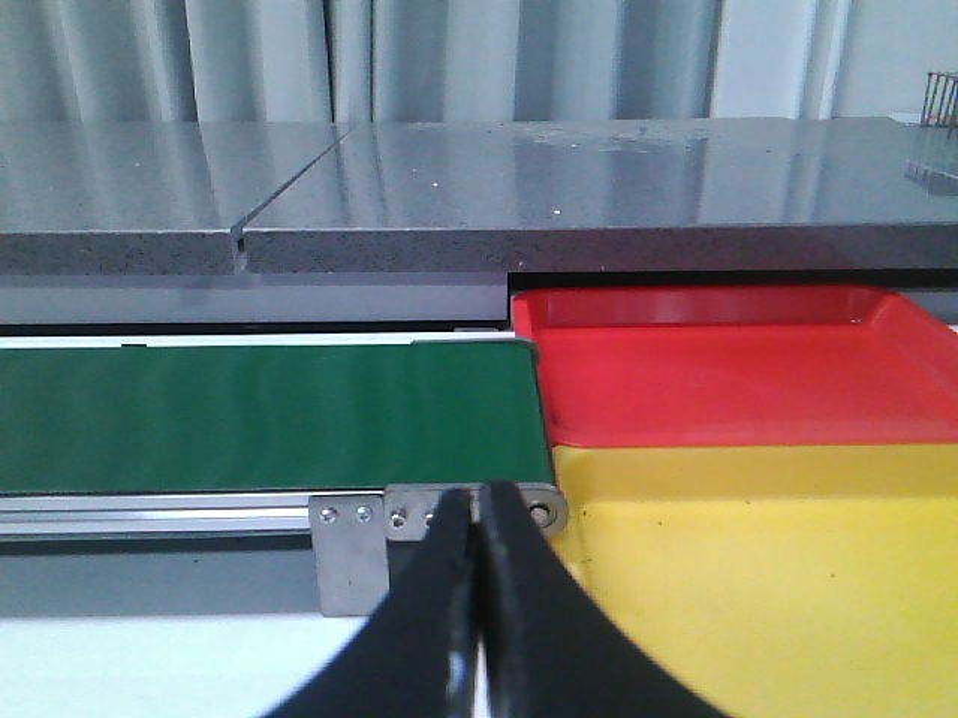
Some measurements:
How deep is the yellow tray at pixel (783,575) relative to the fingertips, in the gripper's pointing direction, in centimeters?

Estimated 20.6 cm.

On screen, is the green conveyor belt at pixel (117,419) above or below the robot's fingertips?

In the picture, the green conveyor belt at pixel (117,419) is above the robot's fingertips.

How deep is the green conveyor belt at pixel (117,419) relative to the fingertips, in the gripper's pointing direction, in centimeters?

Estimated 24.6 cm.

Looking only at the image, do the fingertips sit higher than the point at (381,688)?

Yes.

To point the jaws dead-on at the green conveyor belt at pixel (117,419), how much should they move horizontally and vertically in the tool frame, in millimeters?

You'd move 189 mm left and 101 mm down.

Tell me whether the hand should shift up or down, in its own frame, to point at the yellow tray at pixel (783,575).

You'd move down.

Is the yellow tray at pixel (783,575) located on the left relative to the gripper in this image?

no

